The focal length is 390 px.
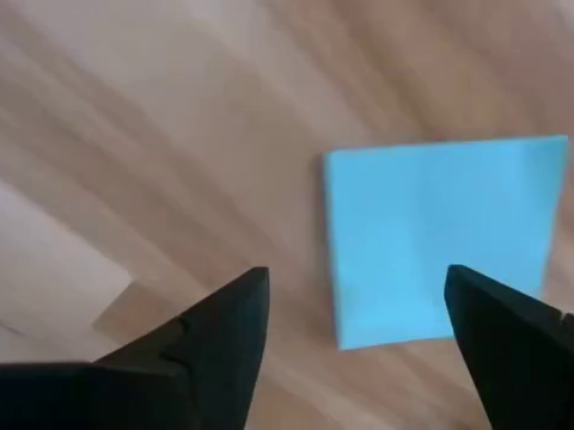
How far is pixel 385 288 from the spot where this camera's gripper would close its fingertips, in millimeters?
42

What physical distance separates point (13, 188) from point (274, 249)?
9.1cm

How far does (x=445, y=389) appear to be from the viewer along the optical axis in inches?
6.39

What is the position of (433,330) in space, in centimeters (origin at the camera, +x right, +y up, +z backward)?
(5.9, -4.7, -15.1)

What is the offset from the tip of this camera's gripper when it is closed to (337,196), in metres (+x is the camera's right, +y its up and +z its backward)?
(-0.004, 0.025, -0.023)

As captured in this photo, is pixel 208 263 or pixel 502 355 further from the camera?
pixel 208 263

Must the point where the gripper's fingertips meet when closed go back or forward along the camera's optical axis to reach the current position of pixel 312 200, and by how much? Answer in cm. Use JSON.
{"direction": "forward", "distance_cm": 2.6}

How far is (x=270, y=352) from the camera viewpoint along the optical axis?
0.161m

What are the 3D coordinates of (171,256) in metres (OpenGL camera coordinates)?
(-0.042, -0.015, -0.146)

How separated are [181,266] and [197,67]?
71mm

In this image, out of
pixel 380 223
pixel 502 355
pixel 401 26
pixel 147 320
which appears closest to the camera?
pixel 502 355

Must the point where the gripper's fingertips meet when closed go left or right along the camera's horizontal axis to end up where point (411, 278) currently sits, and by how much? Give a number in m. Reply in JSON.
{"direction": "right", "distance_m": 0.026}

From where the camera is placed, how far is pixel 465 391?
162 millimetres

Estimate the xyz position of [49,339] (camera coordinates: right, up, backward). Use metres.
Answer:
(-0.096, -0.051, -0.166)

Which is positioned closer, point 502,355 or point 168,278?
point 502,355

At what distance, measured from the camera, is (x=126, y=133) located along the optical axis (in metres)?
0.130

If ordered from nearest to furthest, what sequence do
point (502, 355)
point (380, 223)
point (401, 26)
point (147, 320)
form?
point (502, 355)
point (401, 26)
point (380, 223)
point (147, 320)

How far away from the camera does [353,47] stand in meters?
0.113

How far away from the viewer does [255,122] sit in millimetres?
125

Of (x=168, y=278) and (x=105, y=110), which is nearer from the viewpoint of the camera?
(x=105, y=110)

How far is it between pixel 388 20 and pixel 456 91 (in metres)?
0.030

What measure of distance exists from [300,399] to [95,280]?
0.321ft

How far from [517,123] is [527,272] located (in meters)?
0.058

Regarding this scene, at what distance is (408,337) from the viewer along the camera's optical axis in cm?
15.3

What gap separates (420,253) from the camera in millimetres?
138

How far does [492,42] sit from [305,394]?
0.153 meters

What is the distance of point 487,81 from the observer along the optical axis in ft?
0.372
